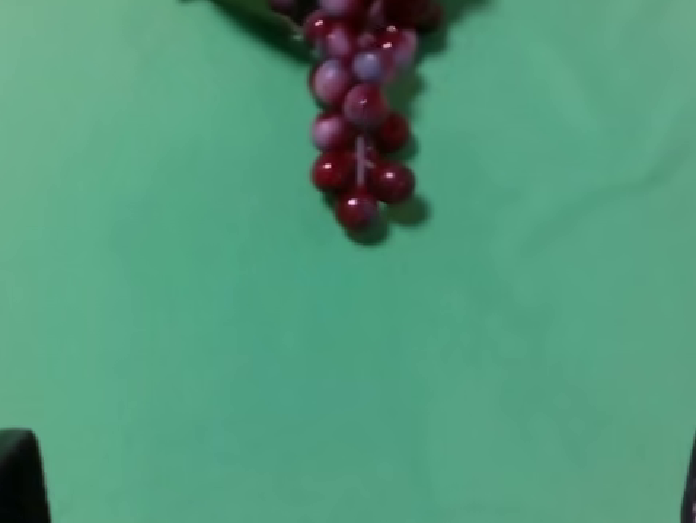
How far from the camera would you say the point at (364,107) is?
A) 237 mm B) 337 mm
B)
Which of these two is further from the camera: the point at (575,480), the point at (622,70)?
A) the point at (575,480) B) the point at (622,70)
B)
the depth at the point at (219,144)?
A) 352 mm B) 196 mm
A)
